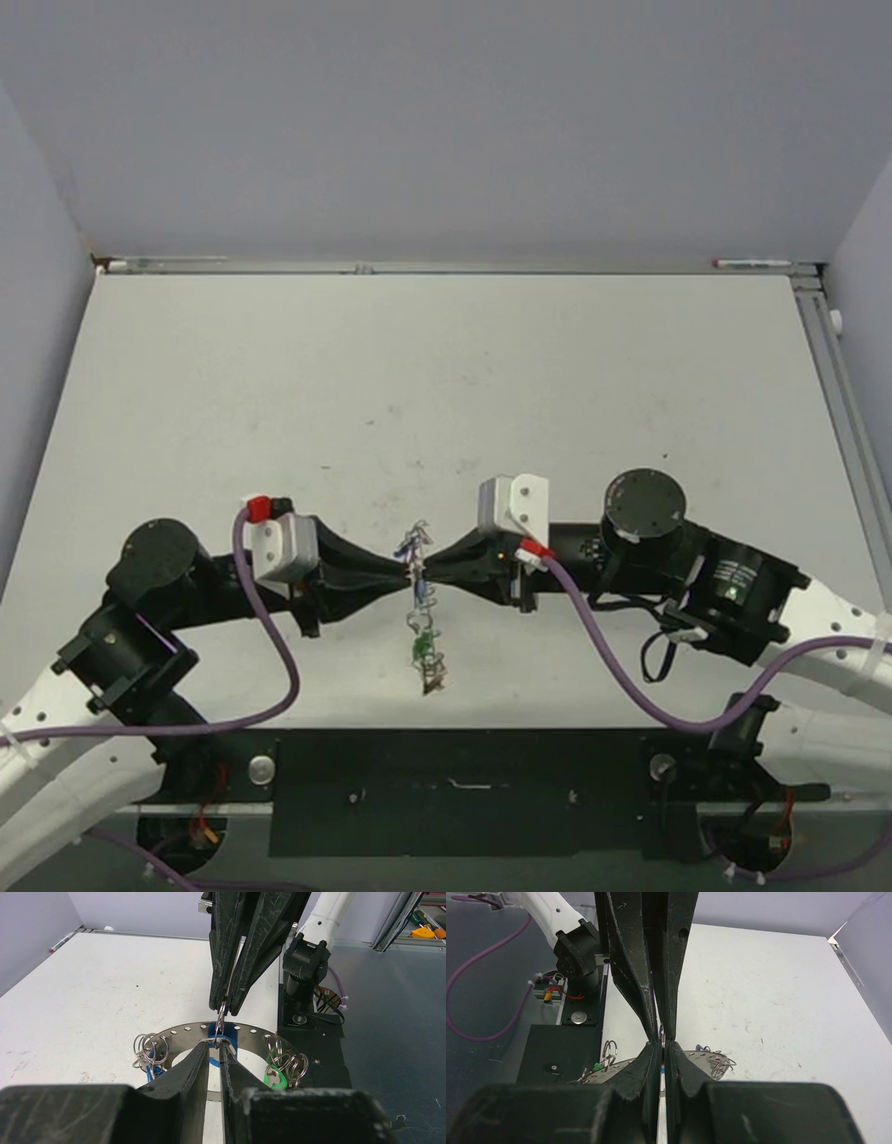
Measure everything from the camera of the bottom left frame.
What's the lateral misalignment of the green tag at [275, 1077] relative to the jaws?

Right: 5 cm

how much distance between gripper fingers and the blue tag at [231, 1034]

2 cm

